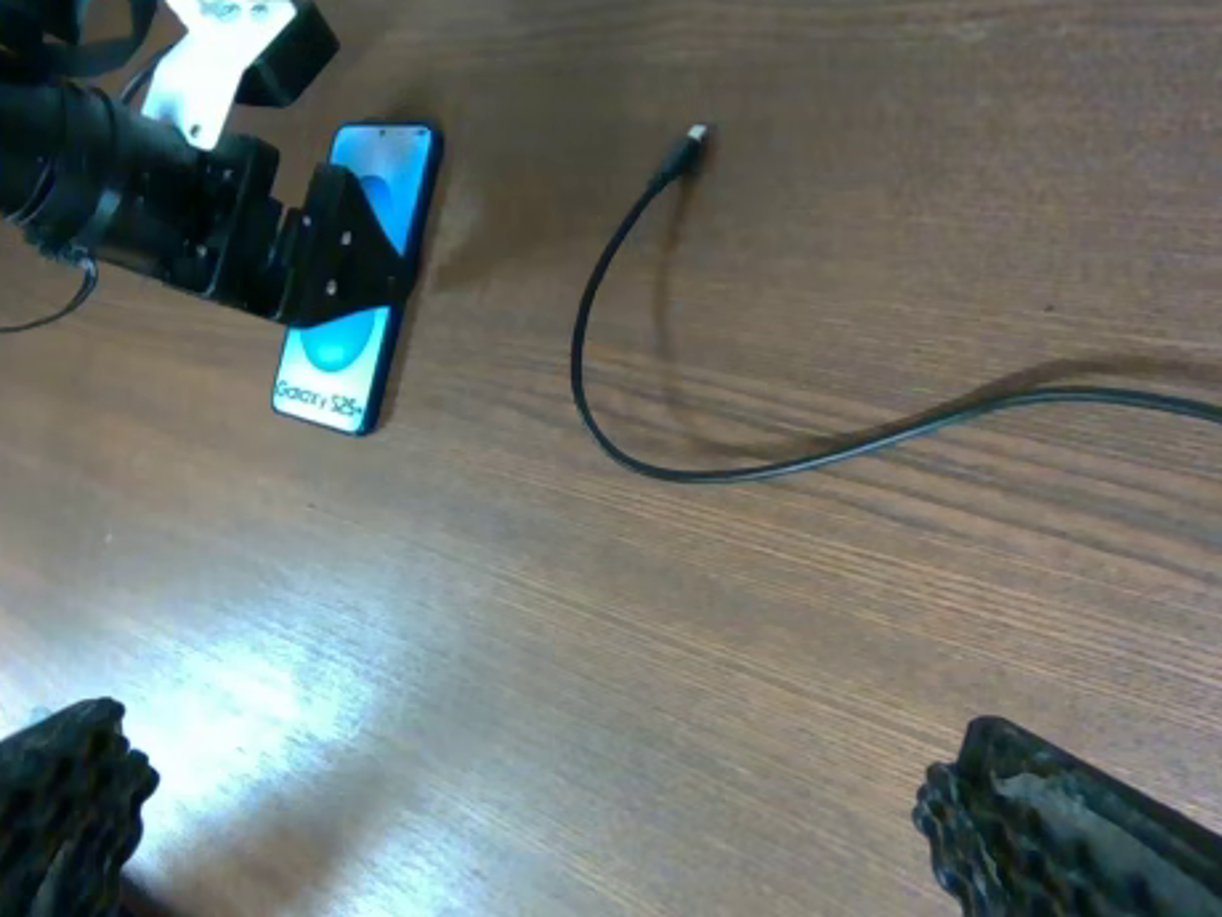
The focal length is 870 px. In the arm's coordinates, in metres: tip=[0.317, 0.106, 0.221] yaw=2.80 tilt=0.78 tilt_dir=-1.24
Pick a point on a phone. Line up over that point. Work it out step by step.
Phone: pixel (333, 362)
Where the gripper would land: (913, 634)
Error right in the picture ≈ -0.270 m
Error up in the picture ≈ 0.127 m
Picture right, in the arm's axes = (cos(yaw), sin(yaw)) = (cos(2.80), sin(2.80)) = (-0.942, 0.335)
Picture up, in the arm's axes = (-sin(yaw), cos(yaw)) = (-0.335, -0.942)
Move = error right × picture right + error up × picture up = -0.270 × (-0.942, 0.335) + 0.127 × (-0.335, -0.942) = (0.212, -0.210) m
Target = tip + move = (0.317, 0.106) + (0.212, -0.210) = (0.529, -0.104) m
Distance to move = √(0.212² + (-0.210)²) = 0.298 m
Lined up already (within 0.02 m)? 0.298 ≥ 0.02, so no
